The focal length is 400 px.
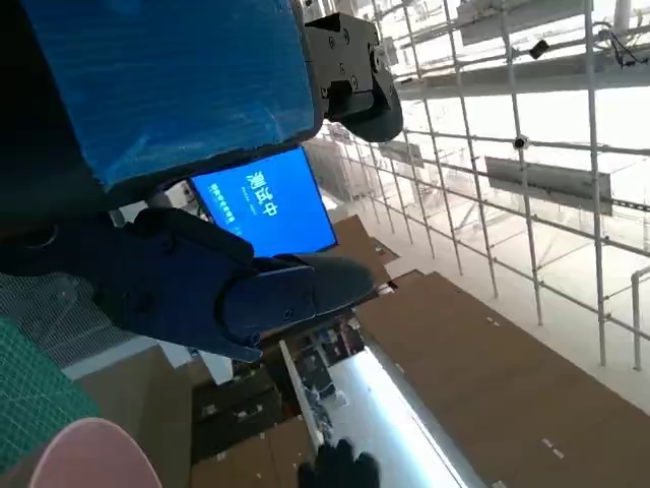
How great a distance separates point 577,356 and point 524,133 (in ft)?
5.360

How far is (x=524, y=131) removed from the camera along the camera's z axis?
9.734 ft

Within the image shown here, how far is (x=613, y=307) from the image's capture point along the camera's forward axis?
9.054 ft

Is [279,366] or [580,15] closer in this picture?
[580,15]

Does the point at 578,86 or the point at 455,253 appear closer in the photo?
the point at 578,86

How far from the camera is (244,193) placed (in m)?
1.208

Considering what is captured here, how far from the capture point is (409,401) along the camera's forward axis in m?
2.659

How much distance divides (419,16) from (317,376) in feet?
10.605

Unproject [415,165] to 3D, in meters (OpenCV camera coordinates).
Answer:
(1.047, -0.925, 4.528)

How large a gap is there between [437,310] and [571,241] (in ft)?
3.711

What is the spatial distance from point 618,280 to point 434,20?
2.498 m

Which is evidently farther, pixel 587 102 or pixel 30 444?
pixel 587 102

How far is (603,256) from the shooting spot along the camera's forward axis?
2766mm

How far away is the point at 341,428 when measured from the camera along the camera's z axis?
2690 millimetres

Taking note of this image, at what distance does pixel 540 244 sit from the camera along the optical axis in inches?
129.21

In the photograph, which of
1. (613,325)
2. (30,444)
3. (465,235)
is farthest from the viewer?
(465,235)

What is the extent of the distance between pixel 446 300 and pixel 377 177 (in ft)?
7.810

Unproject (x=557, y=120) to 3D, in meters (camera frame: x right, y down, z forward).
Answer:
(1.572, -0.849, 2.659)

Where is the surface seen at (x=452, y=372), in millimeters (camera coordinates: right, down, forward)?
(849, 831, 2620)

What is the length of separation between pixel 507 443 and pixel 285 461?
4.143 ft

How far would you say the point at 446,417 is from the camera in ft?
7.641

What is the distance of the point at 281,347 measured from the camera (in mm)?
3461

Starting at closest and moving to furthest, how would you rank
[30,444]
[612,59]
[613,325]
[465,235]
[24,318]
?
[30,444] < [24,318] < [612,59] < [613,325] < [465,235]
